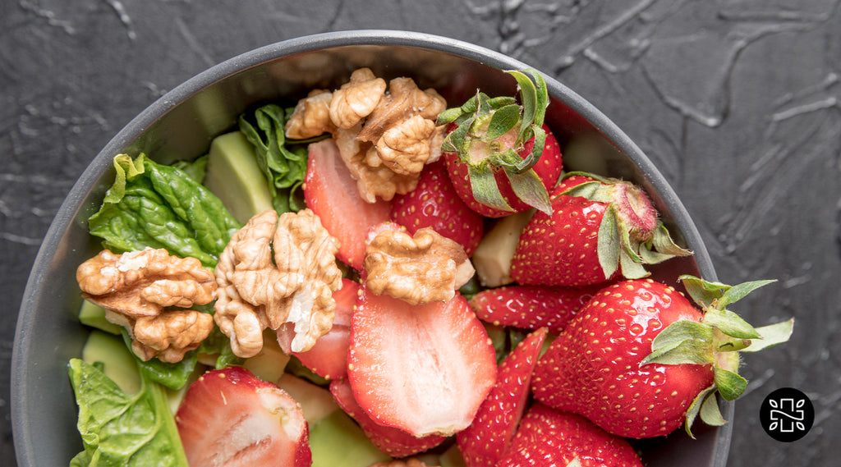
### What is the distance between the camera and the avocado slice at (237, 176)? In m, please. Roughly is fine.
0.18 m

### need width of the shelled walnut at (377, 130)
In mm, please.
25 mm

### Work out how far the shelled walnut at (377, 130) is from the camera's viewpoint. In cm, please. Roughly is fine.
17 cm

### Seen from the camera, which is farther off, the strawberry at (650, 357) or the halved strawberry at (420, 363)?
the halved strawberry

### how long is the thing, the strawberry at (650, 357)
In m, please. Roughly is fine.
0.05 m

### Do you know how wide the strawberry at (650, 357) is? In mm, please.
30 mm

